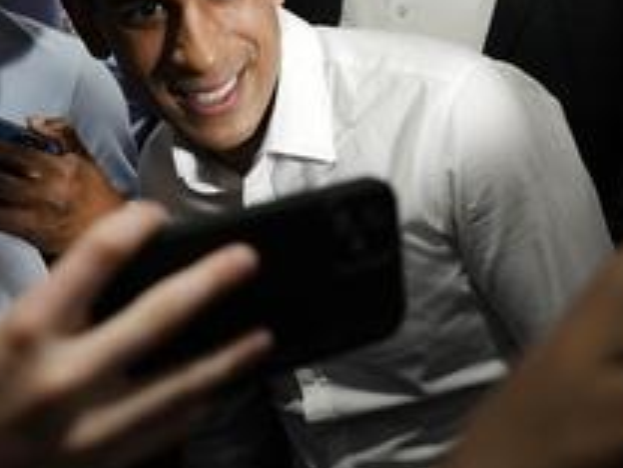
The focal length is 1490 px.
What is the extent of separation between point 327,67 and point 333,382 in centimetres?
38

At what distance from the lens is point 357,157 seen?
1.75 metres

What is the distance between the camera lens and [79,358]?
816 mm

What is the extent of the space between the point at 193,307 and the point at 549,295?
0.88 m

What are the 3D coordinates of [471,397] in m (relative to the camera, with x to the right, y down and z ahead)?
(0.19, 0.19, 1.80)

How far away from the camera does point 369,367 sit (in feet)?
5.75

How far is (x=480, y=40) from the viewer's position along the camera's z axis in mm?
2173

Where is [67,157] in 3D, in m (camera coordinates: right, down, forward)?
(-0.30, -0.09, 1.85)

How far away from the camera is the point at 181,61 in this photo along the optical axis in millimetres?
1722

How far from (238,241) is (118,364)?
0.15 m

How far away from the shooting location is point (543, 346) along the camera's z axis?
803 millimetres

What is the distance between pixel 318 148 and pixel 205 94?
148mm

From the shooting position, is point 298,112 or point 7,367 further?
point 298,112

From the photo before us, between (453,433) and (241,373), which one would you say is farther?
(453,433)

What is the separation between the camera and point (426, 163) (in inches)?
66.1

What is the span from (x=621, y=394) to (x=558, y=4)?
4.62ft

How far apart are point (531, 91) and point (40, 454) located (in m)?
1.06

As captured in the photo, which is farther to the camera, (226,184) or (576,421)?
(226,184)

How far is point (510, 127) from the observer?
5.51 ft

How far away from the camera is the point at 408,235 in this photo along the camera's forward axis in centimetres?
170

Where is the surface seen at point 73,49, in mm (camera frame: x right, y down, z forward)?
(-339, -262, 2118)
